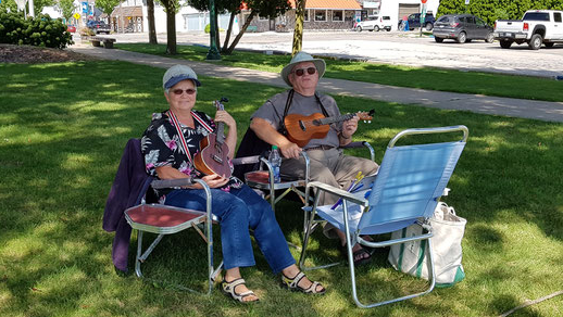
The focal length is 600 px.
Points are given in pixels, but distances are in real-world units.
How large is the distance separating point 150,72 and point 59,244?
448 inches

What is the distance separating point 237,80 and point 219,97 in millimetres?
2677

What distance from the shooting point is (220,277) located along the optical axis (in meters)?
3.95

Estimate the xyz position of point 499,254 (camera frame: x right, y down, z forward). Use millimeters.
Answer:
(1542, 683, 4354)

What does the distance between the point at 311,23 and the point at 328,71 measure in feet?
171

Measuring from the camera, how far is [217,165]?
13.1 feet

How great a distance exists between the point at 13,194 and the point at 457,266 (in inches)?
149

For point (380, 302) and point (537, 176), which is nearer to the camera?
point (380, 302)

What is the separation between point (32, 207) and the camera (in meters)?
5.00

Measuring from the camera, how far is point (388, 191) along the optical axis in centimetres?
355

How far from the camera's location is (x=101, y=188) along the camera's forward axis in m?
5.59

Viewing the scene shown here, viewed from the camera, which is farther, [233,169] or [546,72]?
[546,72]

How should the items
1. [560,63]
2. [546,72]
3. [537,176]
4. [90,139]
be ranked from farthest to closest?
[560,63] > [546,72] > [90,139] > [537,176]

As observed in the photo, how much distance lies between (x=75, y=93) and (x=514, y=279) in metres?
8.96

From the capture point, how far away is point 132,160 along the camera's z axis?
387 centimetres

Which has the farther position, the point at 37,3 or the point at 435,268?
the point at 37,3

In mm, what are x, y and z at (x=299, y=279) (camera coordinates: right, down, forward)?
(110, 752, 3751)

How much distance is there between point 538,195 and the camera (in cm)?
558

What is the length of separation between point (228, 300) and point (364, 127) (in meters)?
5.14

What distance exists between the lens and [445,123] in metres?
8.68

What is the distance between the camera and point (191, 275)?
395cm

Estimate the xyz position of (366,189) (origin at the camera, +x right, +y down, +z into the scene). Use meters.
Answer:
(0.57, 0.21, 4.07)

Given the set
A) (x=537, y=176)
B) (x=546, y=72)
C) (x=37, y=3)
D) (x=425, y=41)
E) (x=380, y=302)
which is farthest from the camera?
(x=37, y=3)
